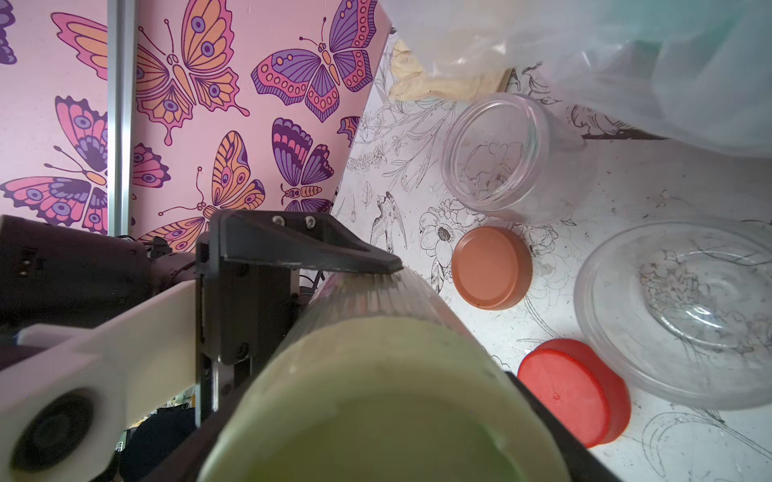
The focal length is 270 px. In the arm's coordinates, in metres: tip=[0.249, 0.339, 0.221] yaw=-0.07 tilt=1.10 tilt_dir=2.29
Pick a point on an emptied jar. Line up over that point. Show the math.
Emptied jar: pixel (518, 169)
Going straight down, the gripper lands at: (599, 343)
Error right in the image: about 0.005 m, ignoring height (the point only appears left of the landing spot because of the viewpoint)
Error up in the image: about 0.107 m
Image right, in the arm's axes = (cos(yaw), sin(yaw)) = (cos(-0.07), sin(-0.07)) = (0.998, -0.070)
Image up, in the arm's axes = (-sin(yaw), cos(yaw)) = (0.070, 0.998)
Move = error right * image right + error up * image up = 0.005 * (0.998, -0.070) + 0.107 * (0.070, 0.998) = (0.012, 0.106) m
Goal = tip + move = (0.249, 0.339) + (0.012, 0.106) = (0.261, 0.445) m
Length of the move = sqrt(0.012^2 + 0.106^2) = 0.107 m
Lined up to begin with (within 0.02 m)? 0.107 >= 0.02, so no
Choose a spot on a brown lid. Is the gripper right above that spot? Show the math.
Brown lid: pixel (491, 266)
Going straight down, the gripper lands at: (599, 343)
Error right in the image: about -0.076 m
Error up in the image: about 0.062 m
Image right, in the arm's axes = (cos(yaw), sin(yaw)) = (cos(-0.07), sin(-0.07)) = (0.998, -0.070)
Image up, in the arm's axes = (-sin(yaw), cos(yaw)) = (0.070, 0.998)
Move = error right * image right + error up * image up = -0.076 * (0.998, -0.070) + 0.062 * (0.070, 0.998) = (-0.072, 0.067) m
Goal = tip + move = (0.249, 0.339) + (-0.072, 0.067) = (0.177, 0.406) m
Length of the move = sqrt((-0.072)^2 + 0.067^2) = 0.098 m
Lined up (within 0.02 m)? 0.098 >= 0.02, so no
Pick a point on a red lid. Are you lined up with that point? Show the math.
Red lid: pixel (564, 374)
Going straight down, the gripper lands at: (599, 343)
Error right in the image: about -0.016 m
Error up in the image: about -0.020 m
Image right, in the arm's axes = (cos(yaw), sin(yaw)) = (cos(-0.07), sin(-0.07)) = (0.998, -0.070)
Image up, in the arm's axes = (-sin(yaw), cos(yaw)) = (0.070, 0.998)
Move = error right * image right + error up * image up = -0.016 * (0.998, -0.070) + (-0.020) * (0.070, 0.998) = (-0.017, -0.019) m
Goal = tip + move = (0.249, 0.339) + (-0.017, -0.019) = (0.232, 0.320) m
Length of the move = sqrt((-0.017)^2 + (-0.019)^2) = 0.025 m
Lined up (within 0.02 m)? 0.025 >= 0.02, so no
